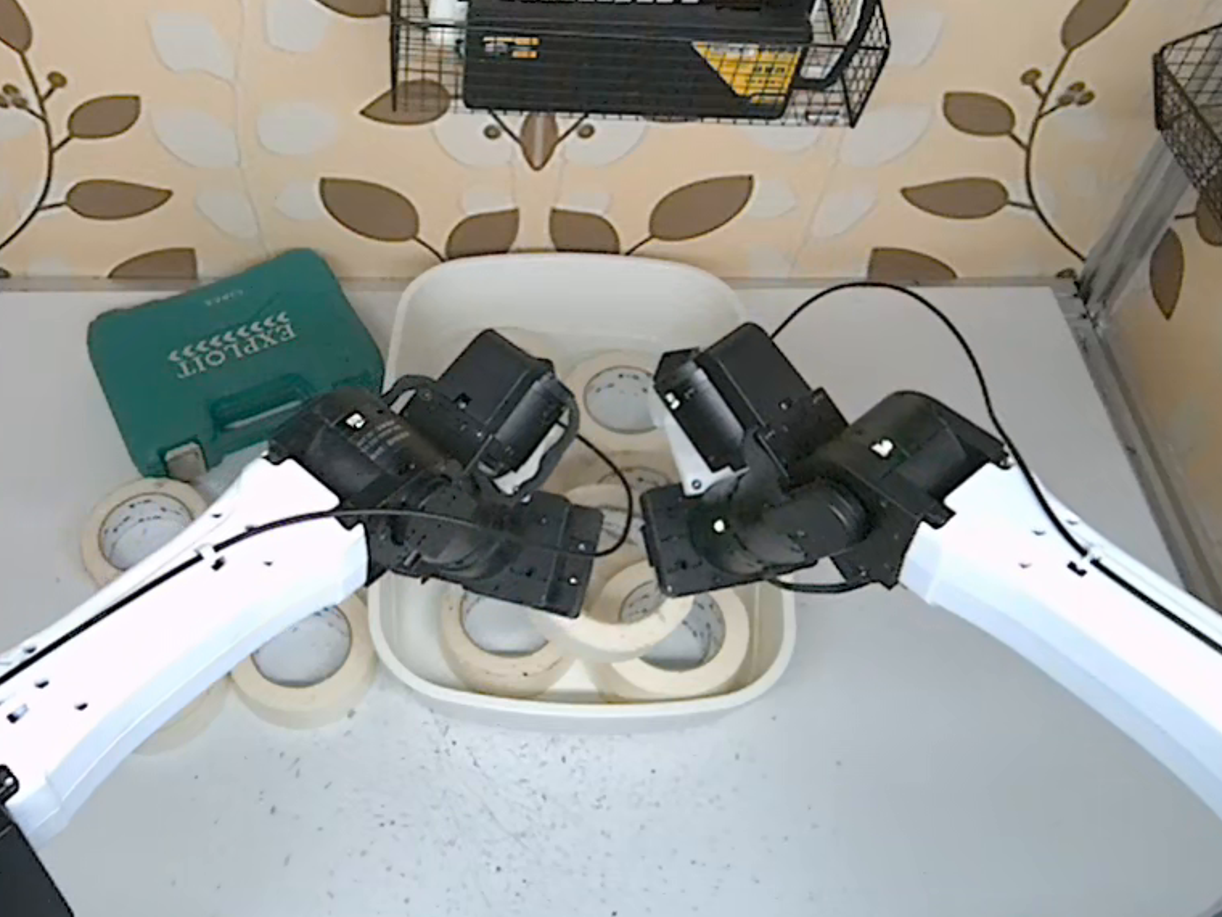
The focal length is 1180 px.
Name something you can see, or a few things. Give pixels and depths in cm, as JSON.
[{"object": "black yellow box", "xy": [774, 28], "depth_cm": 84.9}, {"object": "green tool case", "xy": [169, 372], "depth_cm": 110.6}]
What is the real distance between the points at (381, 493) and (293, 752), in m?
0.472
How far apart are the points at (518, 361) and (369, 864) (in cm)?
46.0
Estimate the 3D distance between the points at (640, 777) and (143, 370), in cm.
58.2
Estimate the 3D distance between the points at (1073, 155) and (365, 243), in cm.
69.8
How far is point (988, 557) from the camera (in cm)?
50.8
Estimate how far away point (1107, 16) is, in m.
1.034
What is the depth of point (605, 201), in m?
1.197
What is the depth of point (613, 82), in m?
0.879
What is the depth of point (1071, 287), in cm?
125.9
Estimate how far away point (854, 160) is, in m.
1.151
